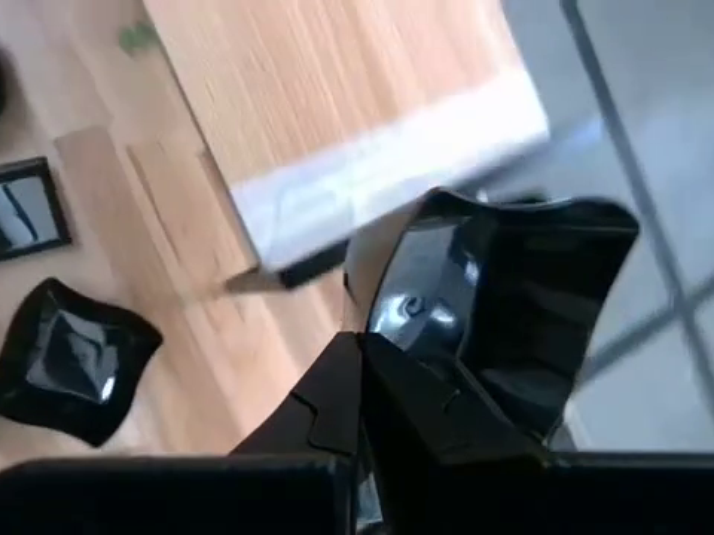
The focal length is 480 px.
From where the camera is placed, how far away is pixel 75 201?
1.063 feet

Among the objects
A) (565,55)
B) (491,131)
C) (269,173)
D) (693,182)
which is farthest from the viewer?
(693,182)

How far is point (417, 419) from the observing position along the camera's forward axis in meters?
0.067

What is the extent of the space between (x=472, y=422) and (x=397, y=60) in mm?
242

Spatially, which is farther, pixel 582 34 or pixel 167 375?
pixel 582 34

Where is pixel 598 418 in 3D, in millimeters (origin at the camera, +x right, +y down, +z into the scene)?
(782, 492, 1626)

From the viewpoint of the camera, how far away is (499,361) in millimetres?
154

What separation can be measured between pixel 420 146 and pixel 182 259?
0.195 meters

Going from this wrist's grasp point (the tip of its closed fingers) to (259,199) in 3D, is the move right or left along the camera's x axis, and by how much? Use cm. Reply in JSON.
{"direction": "left", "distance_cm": 5.0}

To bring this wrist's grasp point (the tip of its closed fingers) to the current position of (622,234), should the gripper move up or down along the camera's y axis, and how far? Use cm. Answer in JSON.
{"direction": "up", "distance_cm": 2.8}

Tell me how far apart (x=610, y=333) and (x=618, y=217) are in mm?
1720

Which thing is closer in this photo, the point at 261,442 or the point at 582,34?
the point at 261,442

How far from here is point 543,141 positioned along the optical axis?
0.305 m

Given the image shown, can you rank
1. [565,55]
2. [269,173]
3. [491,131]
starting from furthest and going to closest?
[565,55] > [491,131] > [269,173]

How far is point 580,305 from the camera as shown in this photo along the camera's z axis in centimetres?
14.7

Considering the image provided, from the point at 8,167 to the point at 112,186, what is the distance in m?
0.066

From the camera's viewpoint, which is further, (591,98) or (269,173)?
(591,98)

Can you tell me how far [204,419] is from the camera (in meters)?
0.355

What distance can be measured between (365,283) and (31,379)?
269 millimetres

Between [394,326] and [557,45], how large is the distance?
178.1cm

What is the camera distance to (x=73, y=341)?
298 mm

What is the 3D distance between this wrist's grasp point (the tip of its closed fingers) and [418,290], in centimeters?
4.0

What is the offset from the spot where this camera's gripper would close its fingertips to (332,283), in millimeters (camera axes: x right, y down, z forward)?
(-22, -6, 292)

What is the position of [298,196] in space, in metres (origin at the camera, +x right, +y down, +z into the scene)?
(-0.030, -0.036, 0.243)

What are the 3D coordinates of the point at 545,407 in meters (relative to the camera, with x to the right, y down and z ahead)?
(0.056, 0.042, 0.150)

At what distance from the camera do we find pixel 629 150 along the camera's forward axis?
1.741 m

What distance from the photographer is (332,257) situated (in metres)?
0.245
